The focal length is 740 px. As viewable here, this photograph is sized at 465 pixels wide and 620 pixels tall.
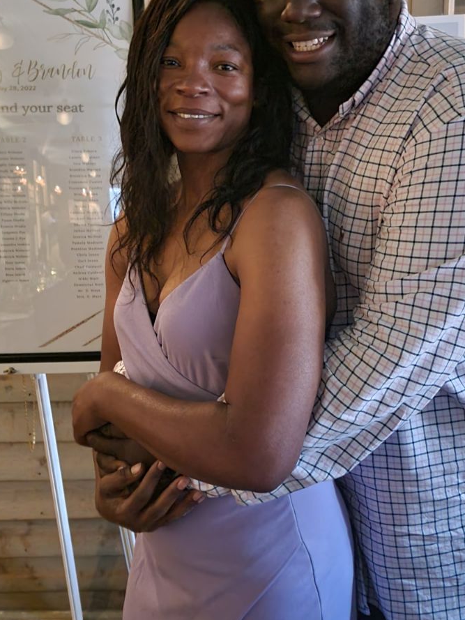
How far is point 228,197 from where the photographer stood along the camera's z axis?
0.99 meters

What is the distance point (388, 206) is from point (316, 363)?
23 cm

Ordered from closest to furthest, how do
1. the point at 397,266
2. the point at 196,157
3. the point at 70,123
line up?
the point at 397,266, the point at 196,157, the point at 70,123

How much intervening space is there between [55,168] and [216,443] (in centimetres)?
103

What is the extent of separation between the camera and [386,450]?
1.05 meters

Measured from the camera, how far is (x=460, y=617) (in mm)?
1096

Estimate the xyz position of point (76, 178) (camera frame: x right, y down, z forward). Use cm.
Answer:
(-37, -31, 175)

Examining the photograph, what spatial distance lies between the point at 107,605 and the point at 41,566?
234mm

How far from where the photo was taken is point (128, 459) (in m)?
1.10

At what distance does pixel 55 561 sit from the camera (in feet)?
7.88

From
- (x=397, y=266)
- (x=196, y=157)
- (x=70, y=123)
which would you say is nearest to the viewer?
(x=397, y=266)

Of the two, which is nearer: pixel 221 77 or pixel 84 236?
pixel 221 77

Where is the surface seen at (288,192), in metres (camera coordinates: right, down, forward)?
(0.07, -0.15, 0.96)

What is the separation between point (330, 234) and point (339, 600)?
51 cm

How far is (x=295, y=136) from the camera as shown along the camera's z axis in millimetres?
1162

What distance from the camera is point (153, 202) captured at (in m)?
1.12

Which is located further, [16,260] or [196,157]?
[16,260]

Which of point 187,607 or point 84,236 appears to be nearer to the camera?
point 187,607

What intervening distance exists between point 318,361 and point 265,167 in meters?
0.28

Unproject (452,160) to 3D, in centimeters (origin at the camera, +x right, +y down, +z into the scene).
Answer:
(27, -18, 88)

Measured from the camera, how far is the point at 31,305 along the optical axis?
5.94ft

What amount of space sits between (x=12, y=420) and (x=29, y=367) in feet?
1.68

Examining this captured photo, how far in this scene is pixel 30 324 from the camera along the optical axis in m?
1.82
